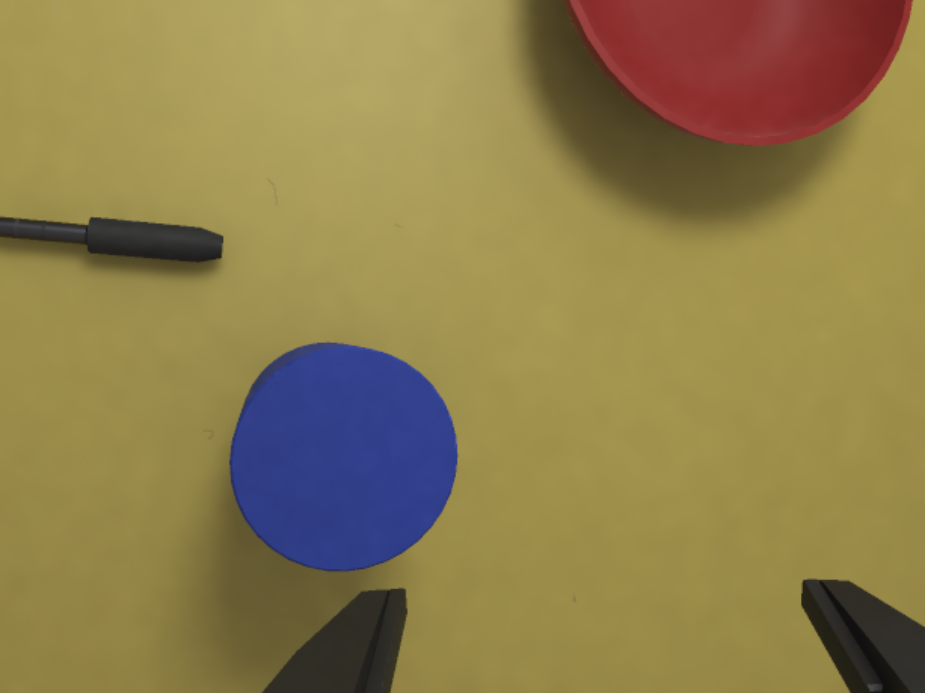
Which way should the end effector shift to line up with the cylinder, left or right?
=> Left
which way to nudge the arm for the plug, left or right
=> Left
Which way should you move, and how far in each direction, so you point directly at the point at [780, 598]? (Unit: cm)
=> Right 9.6 centimetres; down 12.9 centimetres
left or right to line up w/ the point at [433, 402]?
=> Left
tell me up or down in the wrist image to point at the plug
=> Up
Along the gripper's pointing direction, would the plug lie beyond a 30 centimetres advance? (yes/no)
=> No
